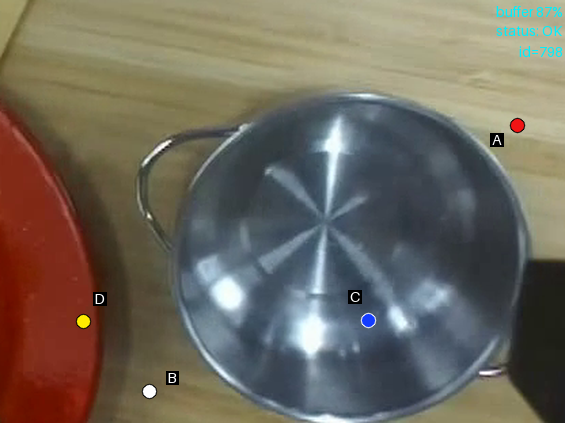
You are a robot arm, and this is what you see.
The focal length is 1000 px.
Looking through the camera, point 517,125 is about four hundred three millimetres away.
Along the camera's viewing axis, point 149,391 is four hundred twenty-eight millimetres out.
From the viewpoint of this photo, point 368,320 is three hundred ninety-six millimetres away.
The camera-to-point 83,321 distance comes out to four hundred millimetres.
